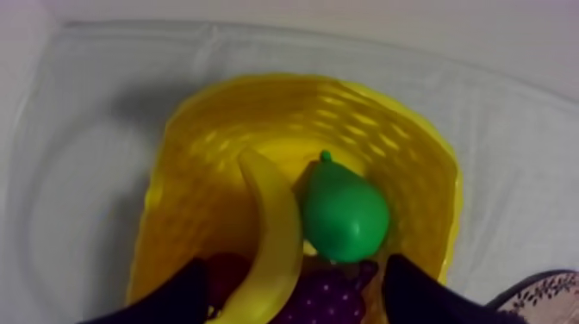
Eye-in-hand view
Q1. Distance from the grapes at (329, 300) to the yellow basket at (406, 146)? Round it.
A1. 11 centimetres.

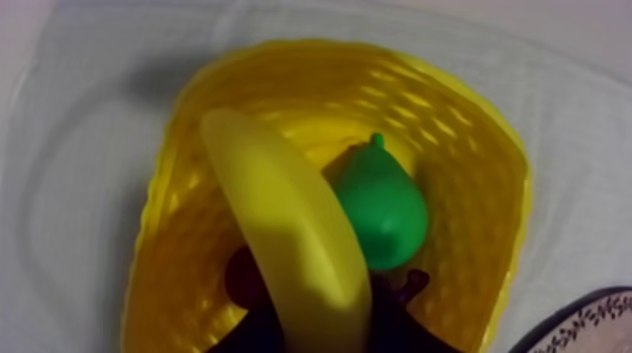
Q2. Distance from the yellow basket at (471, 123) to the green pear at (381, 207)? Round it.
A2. 7 centimetres.

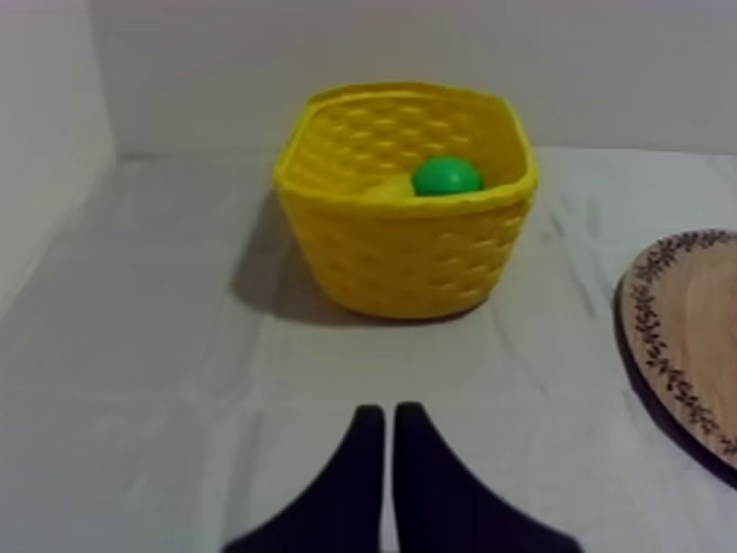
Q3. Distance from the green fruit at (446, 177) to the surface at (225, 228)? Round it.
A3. 22 centimetres.

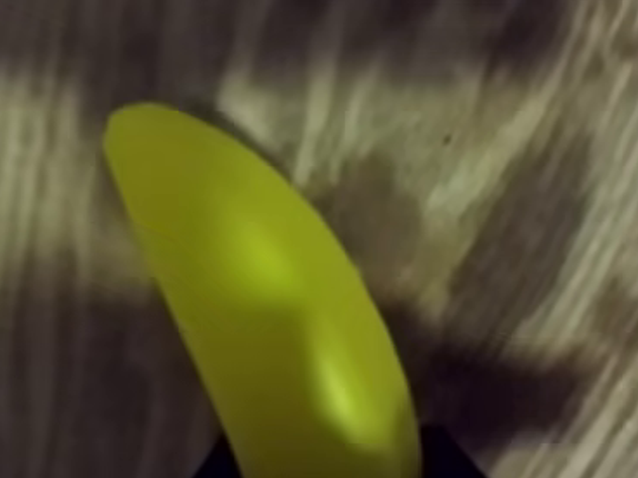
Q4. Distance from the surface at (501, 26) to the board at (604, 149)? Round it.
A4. 4 centimetres.

